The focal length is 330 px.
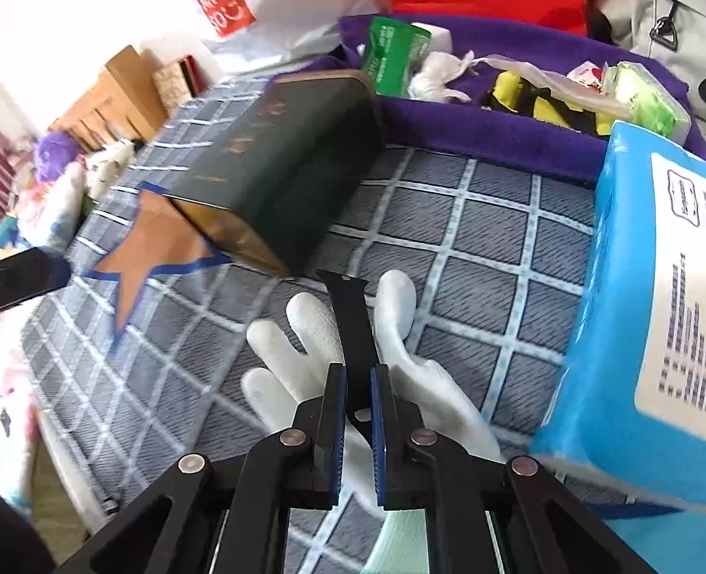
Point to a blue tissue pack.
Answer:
[669, 312]

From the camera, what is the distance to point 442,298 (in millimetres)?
152

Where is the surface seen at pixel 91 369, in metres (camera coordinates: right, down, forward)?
(-0.217, 0.067, 0.200)

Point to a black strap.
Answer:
(351,316)

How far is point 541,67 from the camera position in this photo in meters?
0.22

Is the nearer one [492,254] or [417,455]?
[417,455]

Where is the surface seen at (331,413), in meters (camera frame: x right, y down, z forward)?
(-0.006, 0.036, 0.088)

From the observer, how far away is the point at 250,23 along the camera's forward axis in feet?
0.89

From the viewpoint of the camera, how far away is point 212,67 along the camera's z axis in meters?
0.59

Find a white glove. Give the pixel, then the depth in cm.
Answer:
[317, 328], 13.5 cm

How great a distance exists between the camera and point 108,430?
168 millimetres

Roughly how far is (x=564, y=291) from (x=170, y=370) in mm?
225

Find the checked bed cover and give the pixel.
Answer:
[484, 226]

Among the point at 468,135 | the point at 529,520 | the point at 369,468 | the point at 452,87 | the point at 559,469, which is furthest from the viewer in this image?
the point at 452,87

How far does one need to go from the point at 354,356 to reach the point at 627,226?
0.12 meters

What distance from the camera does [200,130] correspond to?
0.32 metres

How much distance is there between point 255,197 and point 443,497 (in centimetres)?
13.0

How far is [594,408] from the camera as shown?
0.07 m

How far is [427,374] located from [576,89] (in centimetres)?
18.9

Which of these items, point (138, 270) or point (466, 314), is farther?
point (138, 270)

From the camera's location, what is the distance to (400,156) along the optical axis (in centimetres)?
20.3
